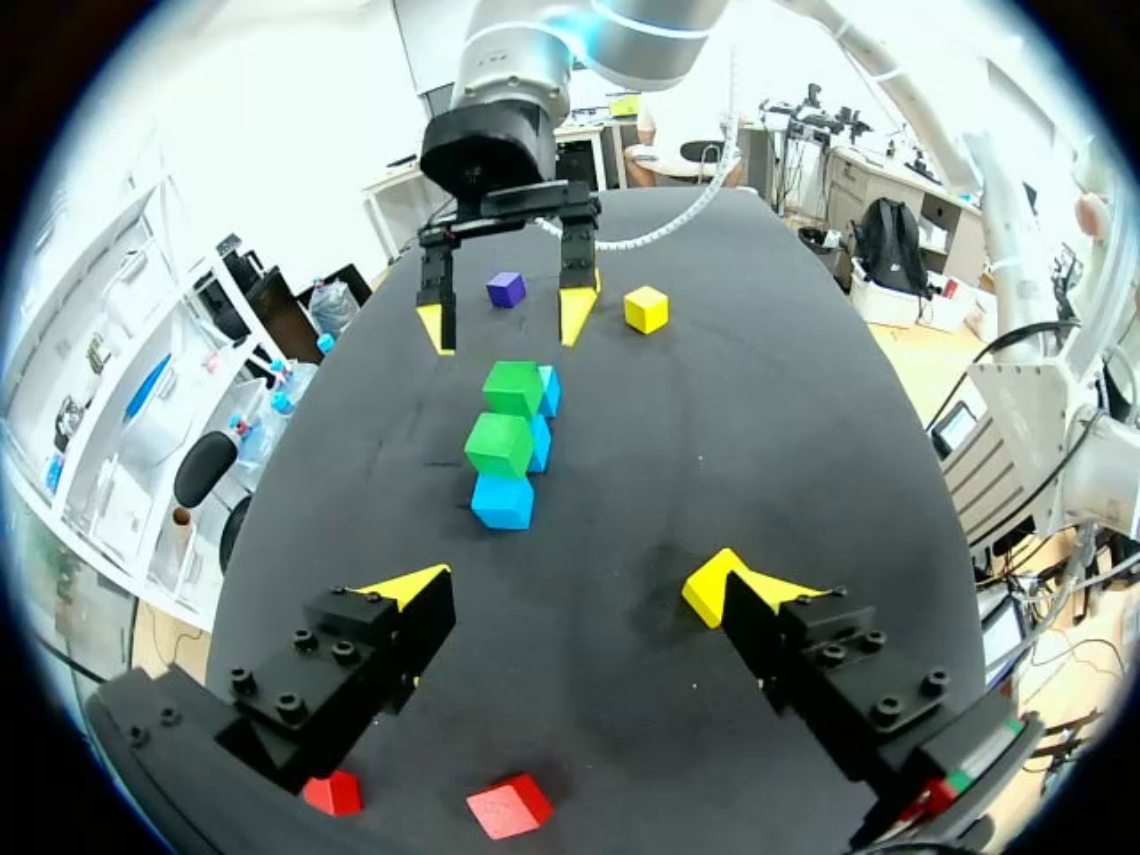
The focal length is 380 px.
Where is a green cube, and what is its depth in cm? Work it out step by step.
Position in the image: (501, 444)
Endpoints: (467, 441), (531, 449)
Size in pixels = sqrt((531 - 467)^2 + (449 - 441)^2) = 64 px
Real size: about 3.9 cm
Distance from the camera = focal length * real size / size in pixels = 380 * 3.9 / 64 = 23.2 cm
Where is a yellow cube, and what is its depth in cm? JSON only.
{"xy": [647, 307], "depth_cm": 32.1}
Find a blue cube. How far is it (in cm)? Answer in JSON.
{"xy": [504, 499], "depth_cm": 22.3}
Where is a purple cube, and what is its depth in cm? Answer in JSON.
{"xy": [508, 289], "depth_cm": 38.7}
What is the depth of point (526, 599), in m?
0.213
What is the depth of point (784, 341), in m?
0.318
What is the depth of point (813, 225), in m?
1.831
